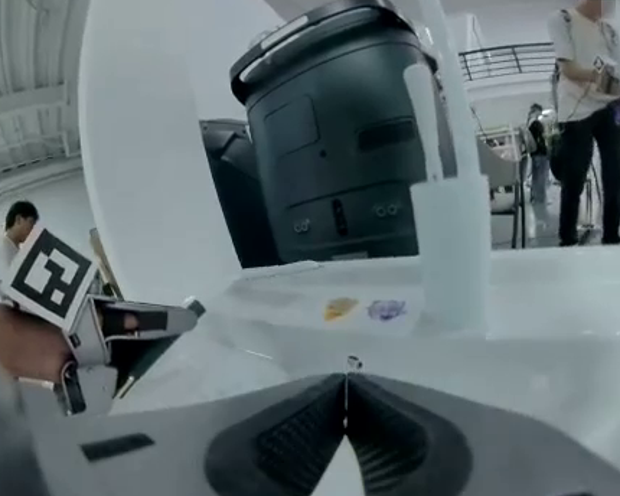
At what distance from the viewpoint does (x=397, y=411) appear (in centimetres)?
6.0

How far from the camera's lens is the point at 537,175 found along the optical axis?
6.835ft

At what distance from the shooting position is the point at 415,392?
0.07m

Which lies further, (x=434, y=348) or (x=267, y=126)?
(x=267, y=126)

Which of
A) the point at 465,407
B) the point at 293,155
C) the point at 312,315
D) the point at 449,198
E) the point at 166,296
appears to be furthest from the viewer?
the point at 293,155

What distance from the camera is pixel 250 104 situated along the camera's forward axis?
583 millimetres

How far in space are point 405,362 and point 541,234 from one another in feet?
7.61

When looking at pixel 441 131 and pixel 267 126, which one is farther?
pixel 267 126

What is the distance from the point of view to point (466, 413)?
50mm

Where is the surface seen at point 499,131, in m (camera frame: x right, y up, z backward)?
(4.190, 2.806, -3.553)

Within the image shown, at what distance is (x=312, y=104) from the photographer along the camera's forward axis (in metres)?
0.47

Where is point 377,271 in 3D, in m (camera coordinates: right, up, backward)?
(0.079, -0.028, -0.247)

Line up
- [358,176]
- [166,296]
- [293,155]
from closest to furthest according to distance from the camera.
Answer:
[166,296], [358,176], [293,155]

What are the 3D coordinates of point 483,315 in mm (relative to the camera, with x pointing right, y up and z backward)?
(129, -50, -127)

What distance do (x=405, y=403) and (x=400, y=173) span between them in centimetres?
44.2

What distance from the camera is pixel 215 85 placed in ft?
3.06

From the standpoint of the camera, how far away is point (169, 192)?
1.333 feet

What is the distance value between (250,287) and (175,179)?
0.27 m

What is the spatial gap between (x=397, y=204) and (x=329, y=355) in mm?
353

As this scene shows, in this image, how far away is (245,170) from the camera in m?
0.88

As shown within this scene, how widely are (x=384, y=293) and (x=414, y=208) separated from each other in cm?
10.9

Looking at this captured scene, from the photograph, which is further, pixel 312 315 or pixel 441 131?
pixel 441 131

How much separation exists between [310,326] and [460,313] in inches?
5.84
